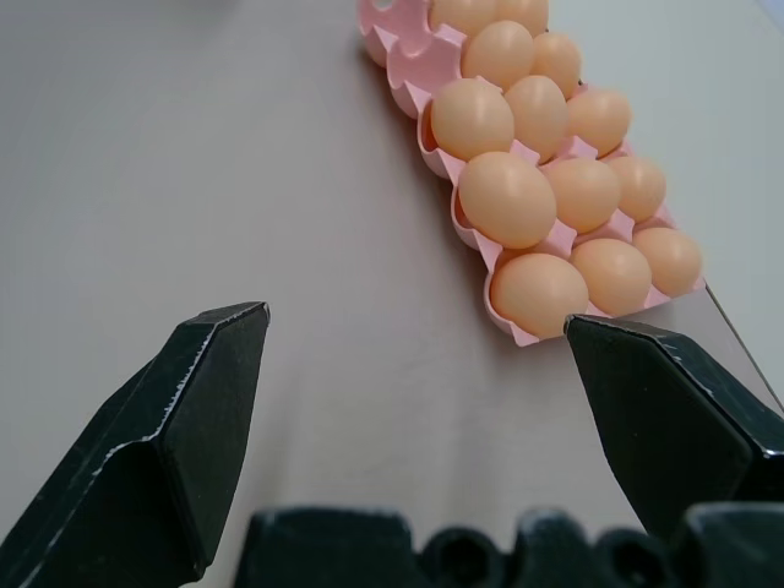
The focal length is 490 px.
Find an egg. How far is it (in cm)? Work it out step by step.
Location: (507, 201)
Edge pixels: (463, 170), (551, 228)
Apparent size = √((551 - 463)² + (228 - 170)²) = 105 px
Actual size ≈ 4.7 cm
Depth = focal length · actual size / apparent size = 490 · 4.7 / 105 = 21.9 cm
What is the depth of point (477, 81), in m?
0.23
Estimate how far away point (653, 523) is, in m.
0.07
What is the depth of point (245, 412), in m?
0.09
